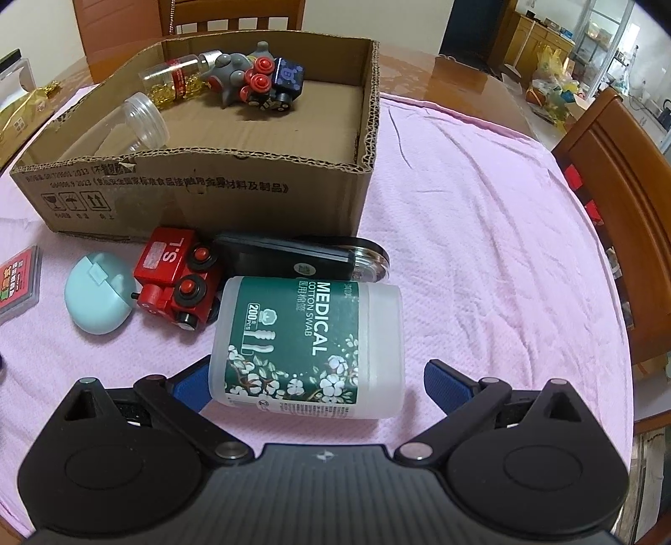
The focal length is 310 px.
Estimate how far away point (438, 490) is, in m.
0.044
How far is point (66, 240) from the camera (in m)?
0.187
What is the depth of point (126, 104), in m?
0.170
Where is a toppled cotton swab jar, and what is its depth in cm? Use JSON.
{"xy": [308, 348], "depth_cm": 12.6}
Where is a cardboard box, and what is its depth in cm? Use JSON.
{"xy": [201, 185], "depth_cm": 13.9}
